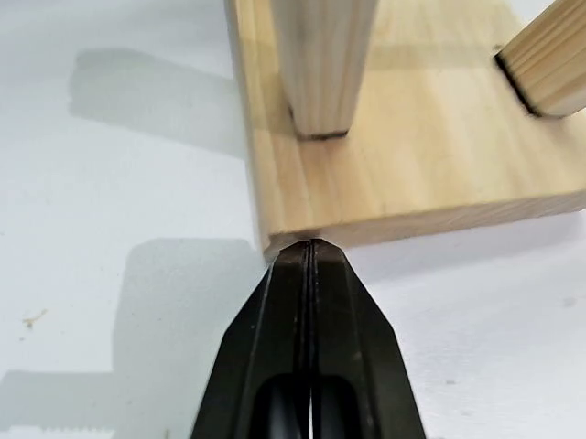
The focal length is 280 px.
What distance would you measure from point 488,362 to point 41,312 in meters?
0.147

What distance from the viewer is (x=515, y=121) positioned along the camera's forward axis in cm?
10.6

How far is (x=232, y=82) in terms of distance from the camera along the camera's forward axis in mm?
119

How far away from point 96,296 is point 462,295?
126mm

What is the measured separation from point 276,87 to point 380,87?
39 mm

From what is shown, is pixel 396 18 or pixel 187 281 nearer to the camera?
pixel 187 281

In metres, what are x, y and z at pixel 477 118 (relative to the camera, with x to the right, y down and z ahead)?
(0.065, -0.043, 0.104)

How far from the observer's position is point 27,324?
85mm

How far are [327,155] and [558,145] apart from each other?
0.303 ft

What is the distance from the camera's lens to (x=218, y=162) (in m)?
0.108

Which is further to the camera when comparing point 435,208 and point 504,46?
point 504,46

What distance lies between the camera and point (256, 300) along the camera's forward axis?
6.5 centimetres

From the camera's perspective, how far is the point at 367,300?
0.065 metres

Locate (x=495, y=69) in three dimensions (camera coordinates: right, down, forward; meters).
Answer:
(0.080, -0.068, 0.114)

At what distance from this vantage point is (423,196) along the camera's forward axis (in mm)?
90

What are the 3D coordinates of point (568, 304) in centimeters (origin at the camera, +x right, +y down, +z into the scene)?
(10.3, 2.7, 10.6)

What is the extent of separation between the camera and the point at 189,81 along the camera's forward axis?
0.386 feet

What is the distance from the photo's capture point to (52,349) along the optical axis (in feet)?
0.274

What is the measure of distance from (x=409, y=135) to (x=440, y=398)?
0.088 meters

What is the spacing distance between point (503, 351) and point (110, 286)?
135mm
